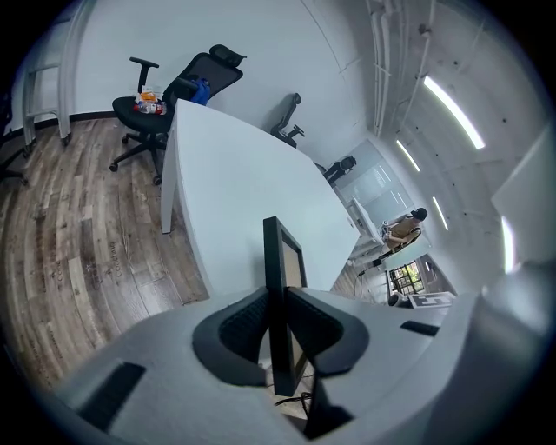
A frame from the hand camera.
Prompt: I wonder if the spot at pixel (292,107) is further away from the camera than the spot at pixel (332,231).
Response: yes

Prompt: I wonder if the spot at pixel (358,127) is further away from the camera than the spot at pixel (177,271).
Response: yes

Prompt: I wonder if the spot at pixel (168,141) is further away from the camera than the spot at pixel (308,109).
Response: no

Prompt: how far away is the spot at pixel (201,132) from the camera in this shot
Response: 23 centimeters

